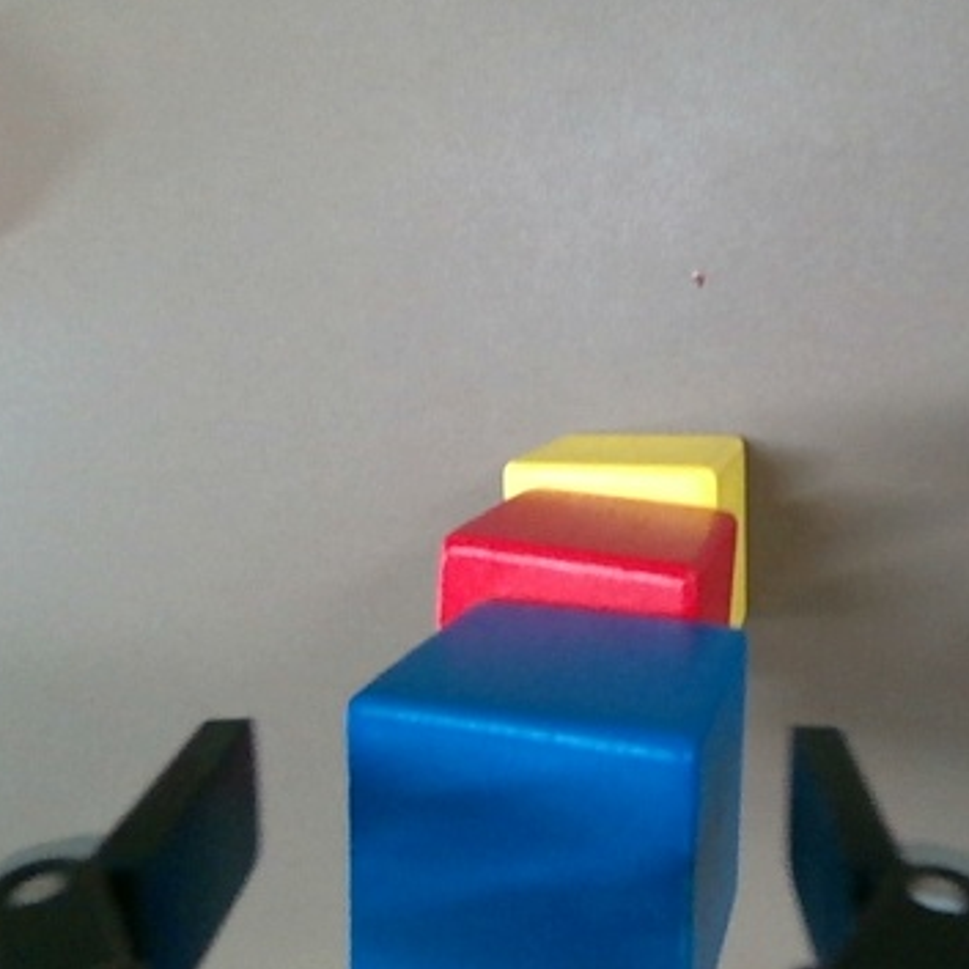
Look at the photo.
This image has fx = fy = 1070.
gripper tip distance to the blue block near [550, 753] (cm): 3
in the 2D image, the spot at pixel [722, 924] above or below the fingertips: below
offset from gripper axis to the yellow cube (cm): 3 right and 3 up
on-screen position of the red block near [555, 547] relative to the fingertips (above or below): above
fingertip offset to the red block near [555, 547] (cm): 0 right, 3 up and 3 forward
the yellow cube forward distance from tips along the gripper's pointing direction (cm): 8
